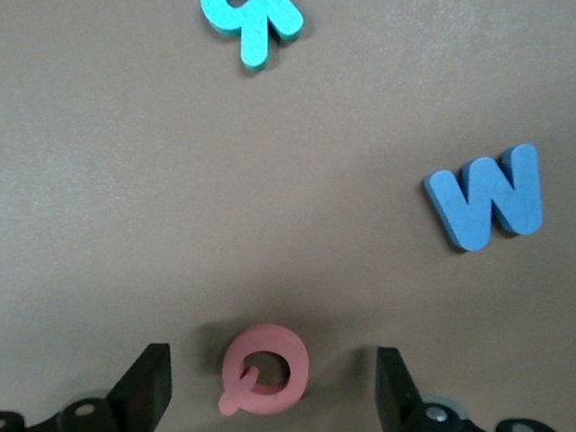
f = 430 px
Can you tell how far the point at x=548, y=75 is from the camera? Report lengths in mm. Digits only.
148
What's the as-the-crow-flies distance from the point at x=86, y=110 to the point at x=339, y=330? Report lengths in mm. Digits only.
123
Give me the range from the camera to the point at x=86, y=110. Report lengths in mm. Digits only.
157
